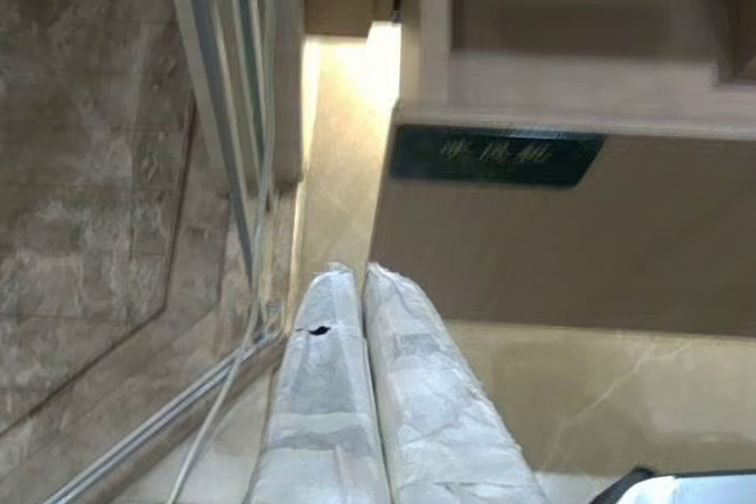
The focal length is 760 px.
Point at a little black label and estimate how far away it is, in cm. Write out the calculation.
Location: (496, 155)
Opposite edges: (391, 151), (594, 161)
Apparent size = √((594 - 391)² + (161 - 151)²) = 203 px
True size ≈ 9.2 cm
Depth = focal length · true size / apparent size = 760 · 9.2 / 203 = 34.4 cm
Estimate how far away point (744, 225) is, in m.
0.38
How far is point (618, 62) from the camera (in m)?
0.55
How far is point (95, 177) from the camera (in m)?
0.74
